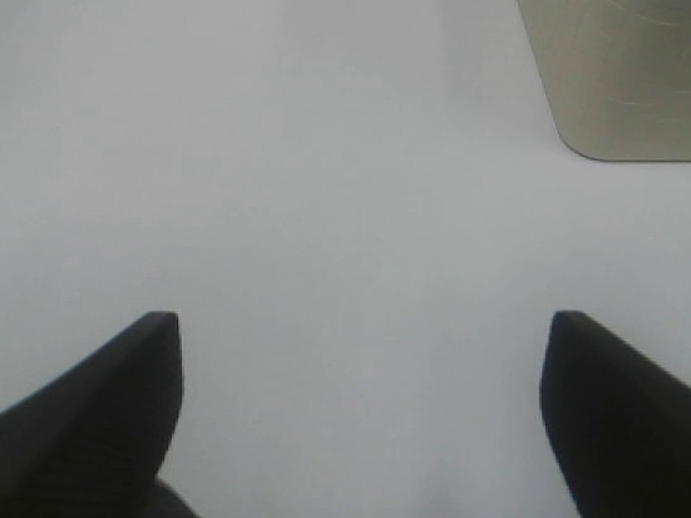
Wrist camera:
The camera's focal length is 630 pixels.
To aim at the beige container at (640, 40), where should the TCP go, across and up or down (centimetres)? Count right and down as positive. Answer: (+17, -2)
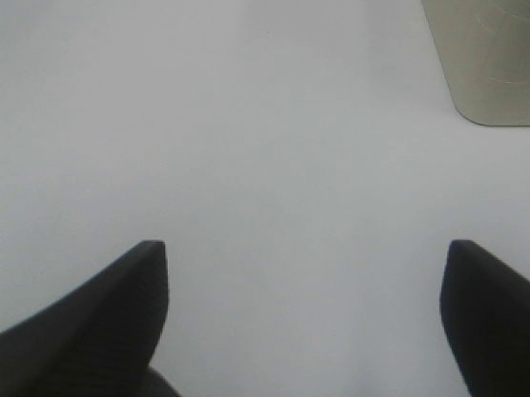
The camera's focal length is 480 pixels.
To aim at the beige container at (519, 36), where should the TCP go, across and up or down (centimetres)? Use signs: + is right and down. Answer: (+17, -2)
